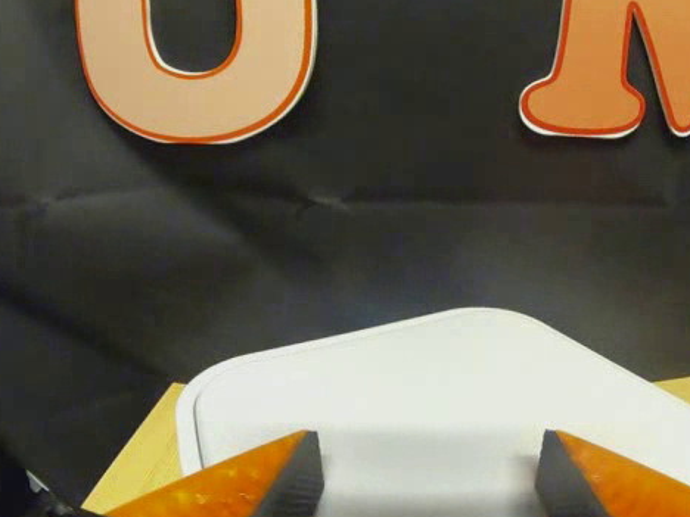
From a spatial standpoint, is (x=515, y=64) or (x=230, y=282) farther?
(x=230, y=282)

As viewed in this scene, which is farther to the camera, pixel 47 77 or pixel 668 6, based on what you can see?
pixel 47 77

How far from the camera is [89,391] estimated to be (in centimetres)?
60.3

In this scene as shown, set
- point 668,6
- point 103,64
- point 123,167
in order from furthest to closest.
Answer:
1. point 123,167
2. point 103,64
3. point 668,6

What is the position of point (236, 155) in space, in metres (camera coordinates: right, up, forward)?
(-0.104, 0.107, 0.426)

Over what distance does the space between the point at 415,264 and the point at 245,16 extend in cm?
31.0

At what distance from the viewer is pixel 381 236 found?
45.5 centimetres

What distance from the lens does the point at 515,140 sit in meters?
0.386

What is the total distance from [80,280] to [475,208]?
463 mm

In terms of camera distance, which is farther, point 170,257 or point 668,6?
point 170,257

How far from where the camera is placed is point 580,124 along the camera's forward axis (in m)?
0.366

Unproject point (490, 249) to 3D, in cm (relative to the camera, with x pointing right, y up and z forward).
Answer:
(14.2, 0.9, 44.8)

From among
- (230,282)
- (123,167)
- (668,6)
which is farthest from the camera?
(230,282)

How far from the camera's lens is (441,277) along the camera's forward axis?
472 mm

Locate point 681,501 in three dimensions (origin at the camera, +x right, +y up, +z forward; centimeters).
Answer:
(7.9, -7.1, 8.0)

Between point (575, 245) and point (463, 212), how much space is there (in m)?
0.125

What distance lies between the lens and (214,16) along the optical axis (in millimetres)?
358

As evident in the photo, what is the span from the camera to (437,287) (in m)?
0.480

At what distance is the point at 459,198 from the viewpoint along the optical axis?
16.64 inches

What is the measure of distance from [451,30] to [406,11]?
1.68 inches

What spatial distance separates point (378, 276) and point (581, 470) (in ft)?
1.237

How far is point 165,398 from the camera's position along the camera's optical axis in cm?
64.7

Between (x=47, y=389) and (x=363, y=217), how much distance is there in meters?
0.544
